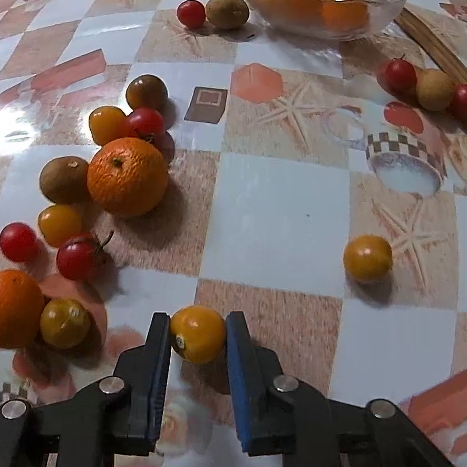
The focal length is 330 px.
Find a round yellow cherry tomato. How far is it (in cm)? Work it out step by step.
Position in the image: (197, 334)
Endpoints: (194, 305), (202, 365)
Span in pixels = √((202 - 194)² + (365 - 305)²) = 61 px
Physical span ≈ 2.2 cm
Depth = focal length · physical span / span in pixels = 330 · 2.2 / 61 = 11.9 cm
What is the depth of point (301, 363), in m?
0.13
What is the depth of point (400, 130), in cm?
14.7
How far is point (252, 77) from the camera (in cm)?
16.8
